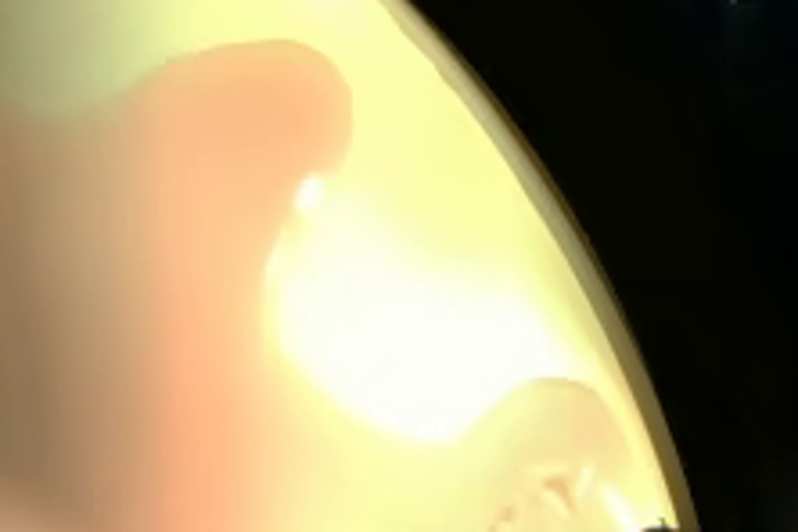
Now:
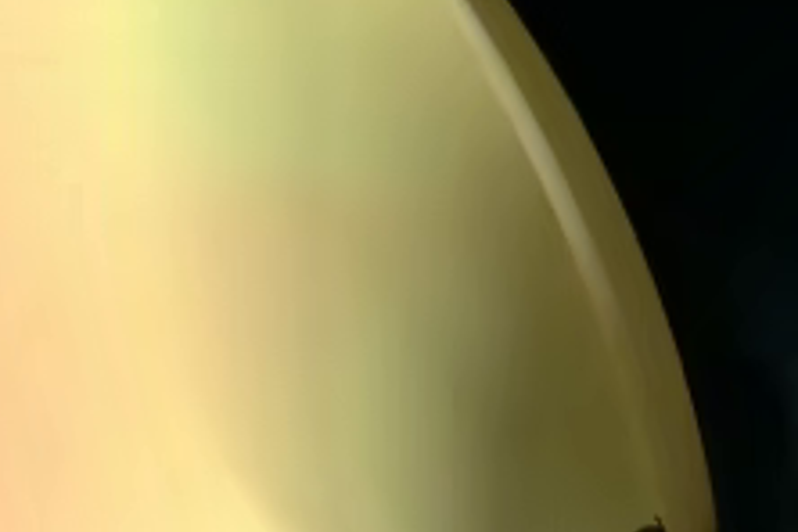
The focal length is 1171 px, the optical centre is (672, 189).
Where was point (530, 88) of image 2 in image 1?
moved
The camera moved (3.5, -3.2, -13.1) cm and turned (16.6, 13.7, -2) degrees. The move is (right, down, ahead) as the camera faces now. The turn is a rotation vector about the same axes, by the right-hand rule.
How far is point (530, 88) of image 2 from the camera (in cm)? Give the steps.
Same point in image 1: it moved, so can't triangulate
Estimated depth ≈ 9.8 cm
